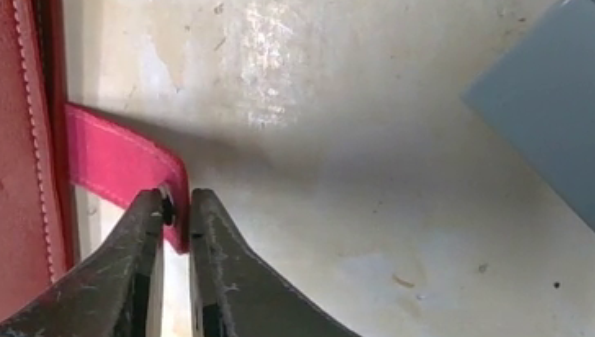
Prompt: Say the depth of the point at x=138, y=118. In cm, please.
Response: About 16.4 cm.

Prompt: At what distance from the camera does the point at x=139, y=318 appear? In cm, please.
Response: About 9.5 cm.

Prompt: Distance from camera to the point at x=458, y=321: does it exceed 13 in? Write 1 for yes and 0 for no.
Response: 0

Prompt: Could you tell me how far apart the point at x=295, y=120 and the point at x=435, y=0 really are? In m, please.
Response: About 0.037 m.

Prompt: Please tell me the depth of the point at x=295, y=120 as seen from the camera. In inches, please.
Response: About 5.6 in.

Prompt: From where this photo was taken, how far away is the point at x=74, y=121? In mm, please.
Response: About 170 mm.

